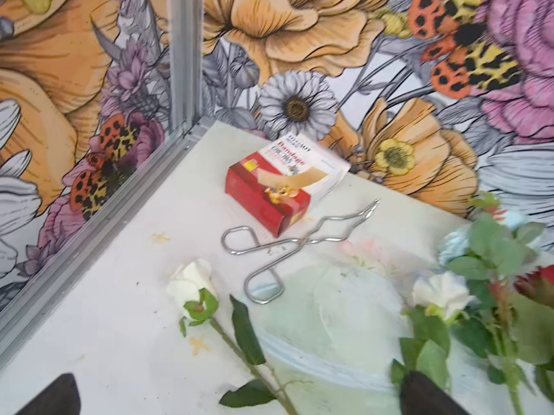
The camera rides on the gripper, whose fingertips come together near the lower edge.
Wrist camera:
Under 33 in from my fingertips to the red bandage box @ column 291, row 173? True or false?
true

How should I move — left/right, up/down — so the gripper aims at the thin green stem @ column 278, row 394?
1.3 in to the right, 8.2 in down

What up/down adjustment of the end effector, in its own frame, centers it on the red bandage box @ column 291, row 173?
3.0 in down

